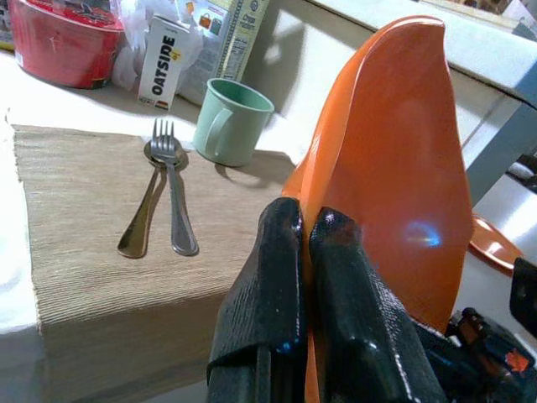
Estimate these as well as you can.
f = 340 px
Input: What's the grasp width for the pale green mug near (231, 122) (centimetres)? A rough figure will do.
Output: My estimate is 8 cm.
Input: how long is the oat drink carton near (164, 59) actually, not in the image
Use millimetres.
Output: Roughly 111 mm.
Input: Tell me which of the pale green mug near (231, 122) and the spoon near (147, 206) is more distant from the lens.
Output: The pale green mug lies farther out.
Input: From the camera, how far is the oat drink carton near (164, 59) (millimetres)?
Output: 435 mm or so.
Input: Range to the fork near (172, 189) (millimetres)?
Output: I'd say 332 mm.
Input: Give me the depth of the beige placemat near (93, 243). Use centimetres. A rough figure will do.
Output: Depth: 24 cm.
